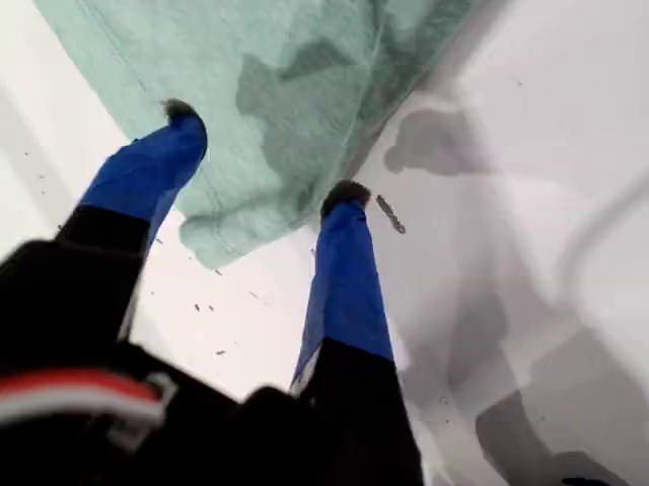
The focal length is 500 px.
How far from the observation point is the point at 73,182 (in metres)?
0.275

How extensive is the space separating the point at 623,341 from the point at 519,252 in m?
0.045

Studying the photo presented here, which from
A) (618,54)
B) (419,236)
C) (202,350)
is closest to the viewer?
(618,54)

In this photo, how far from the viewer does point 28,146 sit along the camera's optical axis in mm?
280

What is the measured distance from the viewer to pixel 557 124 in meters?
0.149

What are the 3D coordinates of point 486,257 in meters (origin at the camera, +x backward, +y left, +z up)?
(-0.178, -0.059, -0.005)

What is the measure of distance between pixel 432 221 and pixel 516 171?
34 mm

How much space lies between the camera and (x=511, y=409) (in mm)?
201

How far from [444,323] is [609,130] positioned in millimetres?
91

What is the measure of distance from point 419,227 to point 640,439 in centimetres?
11.1

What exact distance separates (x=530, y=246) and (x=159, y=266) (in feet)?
0.616

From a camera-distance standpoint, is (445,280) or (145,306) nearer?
(445,280)

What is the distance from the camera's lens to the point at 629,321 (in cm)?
16.5

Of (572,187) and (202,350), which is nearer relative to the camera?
(572,187)

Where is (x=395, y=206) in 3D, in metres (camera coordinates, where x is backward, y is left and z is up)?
(-0.186, -0.028, 0.014)

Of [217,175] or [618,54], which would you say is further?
[217,175]

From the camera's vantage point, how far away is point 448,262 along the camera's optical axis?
0.609 feet

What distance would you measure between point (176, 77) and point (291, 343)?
0.434 feet

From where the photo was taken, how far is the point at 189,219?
23.7 centimetres

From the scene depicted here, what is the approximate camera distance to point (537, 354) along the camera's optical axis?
18.5 centimetres

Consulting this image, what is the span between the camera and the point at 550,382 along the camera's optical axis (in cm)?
18.8

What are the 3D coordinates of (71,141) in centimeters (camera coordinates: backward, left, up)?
(-26.0, 12.9, 5.3)

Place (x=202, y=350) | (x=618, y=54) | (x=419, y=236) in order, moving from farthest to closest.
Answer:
(x=202, y=350) → (x=419, y=236) → (x=618, y=54)
